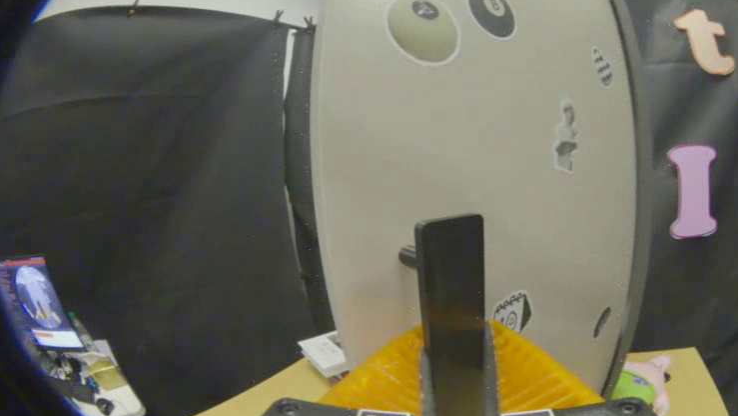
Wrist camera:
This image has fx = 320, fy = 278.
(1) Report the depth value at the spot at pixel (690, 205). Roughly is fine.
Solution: That's 55 cm.
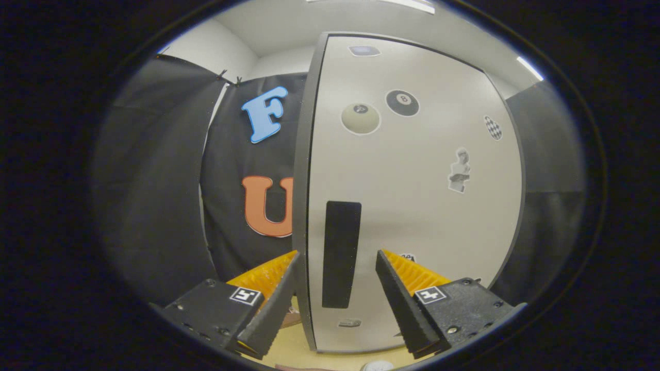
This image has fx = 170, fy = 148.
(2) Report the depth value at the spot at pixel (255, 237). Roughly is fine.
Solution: That's 67 cm.
